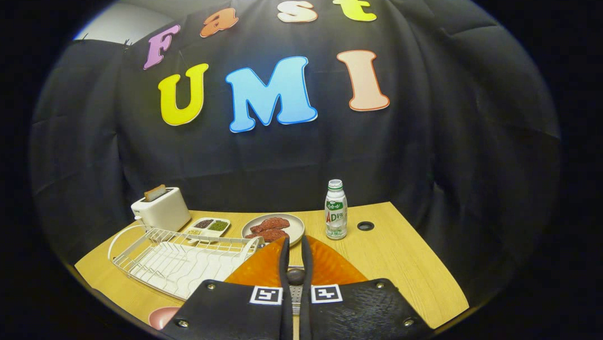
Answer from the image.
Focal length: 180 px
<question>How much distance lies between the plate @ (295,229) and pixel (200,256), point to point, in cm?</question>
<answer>31.5 centimeters</answer>
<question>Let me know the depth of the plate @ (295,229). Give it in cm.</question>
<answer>56.4 centimeters</answer>
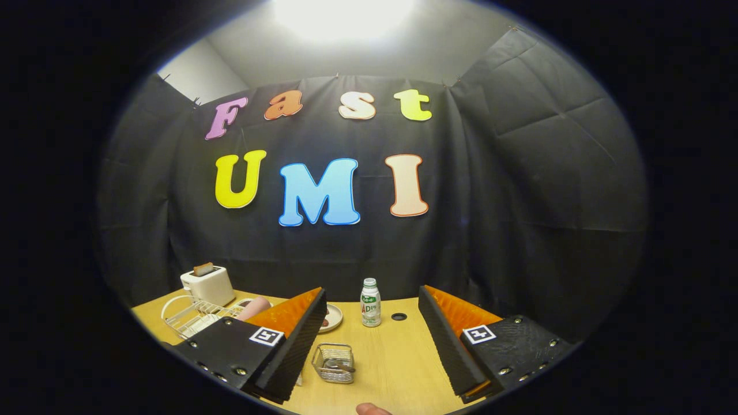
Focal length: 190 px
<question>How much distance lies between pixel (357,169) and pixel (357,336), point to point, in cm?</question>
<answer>69.4 centimeters</answer>
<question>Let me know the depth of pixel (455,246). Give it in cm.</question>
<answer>77.8 centimeters</answer>
